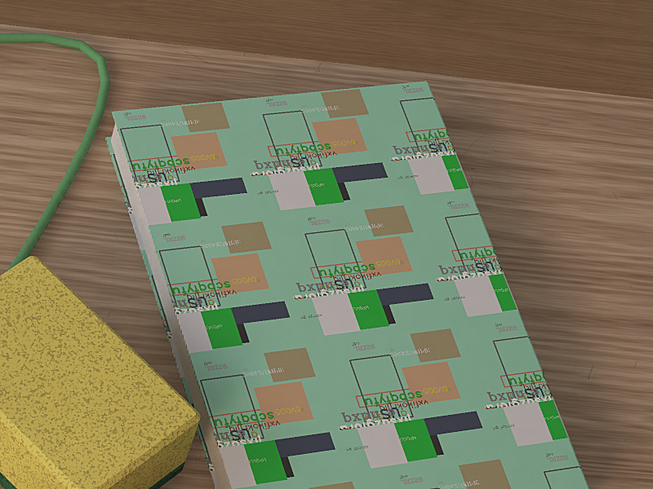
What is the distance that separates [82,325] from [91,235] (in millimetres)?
78

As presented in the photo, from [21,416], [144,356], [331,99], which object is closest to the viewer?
[21,416]

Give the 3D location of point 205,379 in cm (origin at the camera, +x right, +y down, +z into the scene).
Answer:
(-4.4, 4.9, 100.1)

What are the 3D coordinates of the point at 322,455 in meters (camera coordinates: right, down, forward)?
(-0.001, 0.077, 0.992)

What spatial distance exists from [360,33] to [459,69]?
8.9cm

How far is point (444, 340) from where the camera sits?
3.398 ft

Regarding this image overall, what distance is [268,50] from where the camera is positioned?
2261mm

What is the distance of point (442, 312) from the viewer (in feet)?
3.422

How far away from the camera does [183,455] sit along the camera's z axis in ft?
3.222

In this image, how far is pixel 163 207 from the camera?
1043 millimetres

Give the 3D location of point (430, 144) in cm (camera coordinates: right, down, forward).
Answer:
(4.1, -4.0, 109.1)

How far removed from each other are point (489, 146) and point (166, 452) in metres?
0.229

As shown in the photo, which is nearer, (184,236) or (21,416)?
(21,416)

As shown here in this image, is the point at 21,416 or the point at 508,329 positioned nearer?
the point at 21,416

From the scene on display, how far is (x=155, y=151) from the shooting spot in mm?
1058

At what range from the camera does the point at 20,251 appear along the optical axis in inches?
40.67

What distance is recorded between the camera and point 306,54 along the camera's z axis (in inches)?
89.29

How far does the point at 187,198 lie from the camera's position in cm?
104.8

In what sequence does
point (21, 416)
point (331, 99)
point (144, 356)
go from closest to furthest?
point (21, 416)
point (144, 356)
point (331, 99)

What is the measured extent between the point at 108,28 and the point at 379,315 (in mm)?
1234

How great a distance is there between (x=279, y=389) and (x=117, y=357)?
2.61 inches

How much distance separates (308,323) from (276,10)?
4.212ft
